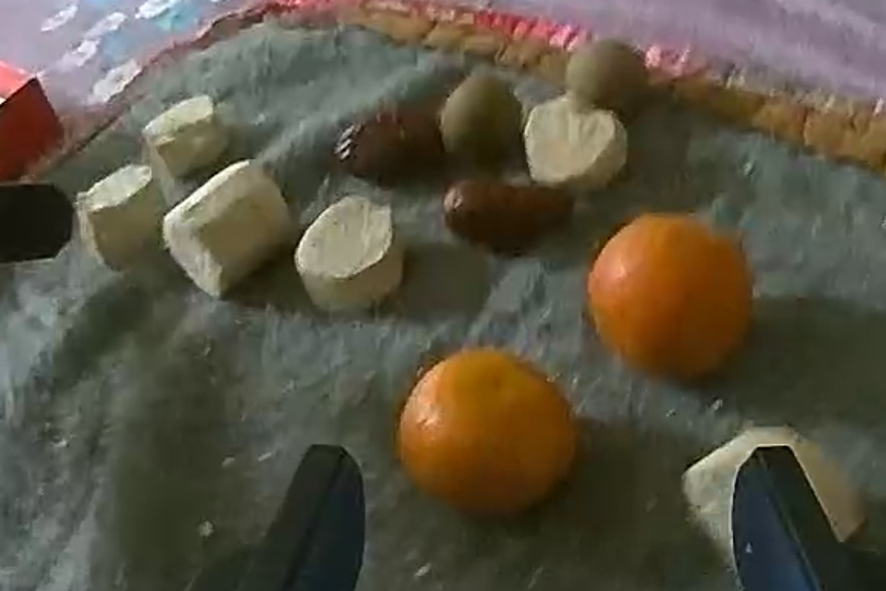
Measured against the orange at (487,427), does the beige chunk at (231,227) sit left or right in the frame?
Left.

Please say whether the orange at (487,427) is narrow enough for gripper fingers that open to 8 cm. (yes/no)
Yes.

Judging by the image, which way, down or up, should the orange at (487,427) go to reach the beige chunk?
Up.

